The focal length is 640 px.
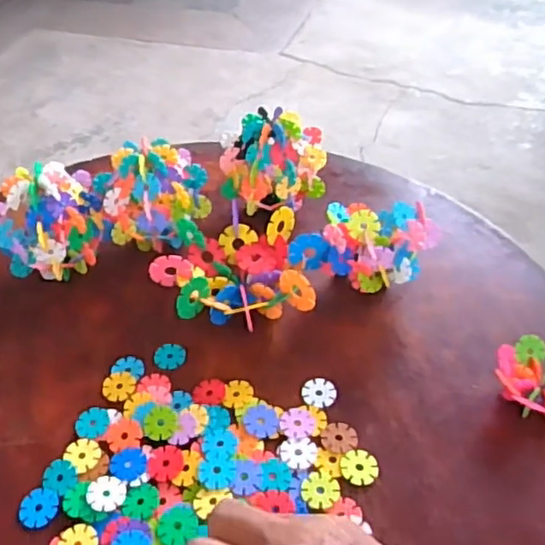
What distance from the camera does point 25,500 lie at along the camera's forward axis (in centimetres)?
52.9

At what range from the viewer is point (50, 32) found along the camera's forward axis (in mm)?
2090

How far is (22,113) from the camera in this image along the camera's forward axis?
1879mm

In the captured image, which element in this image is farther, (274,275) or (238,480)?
(274,275)

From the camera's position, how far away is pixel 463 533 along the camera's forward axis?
49.0cm

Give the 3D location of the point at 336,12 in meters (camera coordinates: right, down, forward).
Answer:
(0.213, -0.871, 2.149)

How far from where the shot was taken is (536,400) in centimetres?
56.4

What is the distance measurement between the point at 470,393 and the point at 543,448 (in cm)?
7.3

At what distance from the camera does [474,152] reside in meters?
1.684

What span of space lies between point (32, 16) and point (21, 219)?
191.9cm

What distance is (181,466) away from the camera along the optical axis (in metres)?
0.539

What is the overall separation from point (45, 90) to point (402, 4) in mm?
1202

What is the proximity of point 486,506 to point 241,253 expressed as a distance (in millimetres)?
333

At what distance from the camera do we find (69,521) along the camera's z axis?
20.07 inches

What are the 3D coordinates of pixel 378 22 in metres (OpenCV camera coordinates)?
(0.342, -0.812, 2.092)

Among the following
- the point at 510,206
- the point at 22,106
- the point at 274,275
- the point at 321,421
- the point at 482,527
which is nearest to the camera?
the point at 482,527

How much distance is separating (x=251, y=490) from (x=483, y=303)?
0.314m

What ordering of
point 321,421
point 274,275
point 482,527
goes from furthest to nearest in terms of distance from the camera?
point 274,275 → point 321,421 → point 482,527

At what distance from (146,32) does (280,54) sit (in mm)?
522

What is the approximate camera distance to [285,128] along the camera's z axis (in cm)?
70.5

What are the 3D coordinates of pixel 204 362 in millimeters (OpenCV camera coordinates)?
(-68, 88, 625)

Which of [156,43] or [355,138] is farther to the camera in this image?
[156,43]
